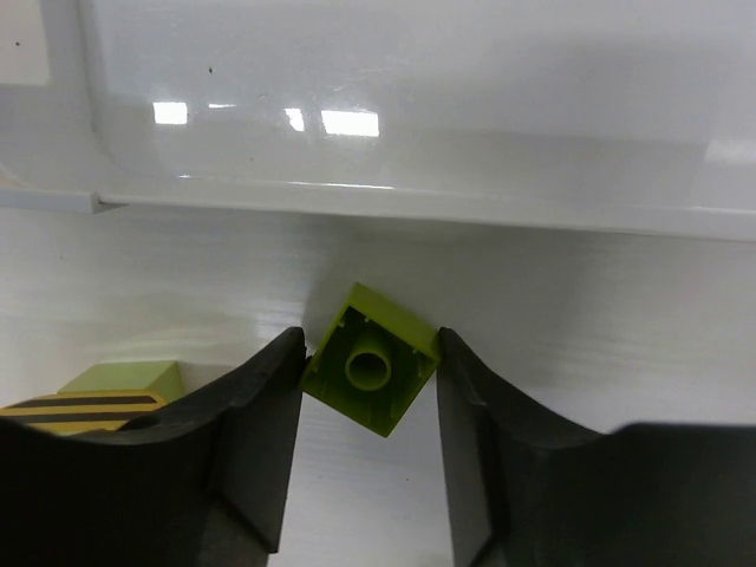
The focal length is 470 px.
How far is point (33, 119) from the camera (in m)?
0.113
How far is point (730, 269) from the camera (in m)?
0.137
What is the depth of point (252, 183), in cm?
13.7
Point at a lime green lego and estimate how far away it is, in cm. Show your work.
Pixel: (376, 357)
Edge pixels: (344, 414), (404, 310)
Apparent size = √((404 - 344)² + (414 - 310)²) = 120 px
True size ≈ 3.6 cm
Distance = focal length · true size / apparent size = 470 · 3.6 / 120 = 14.1 cm
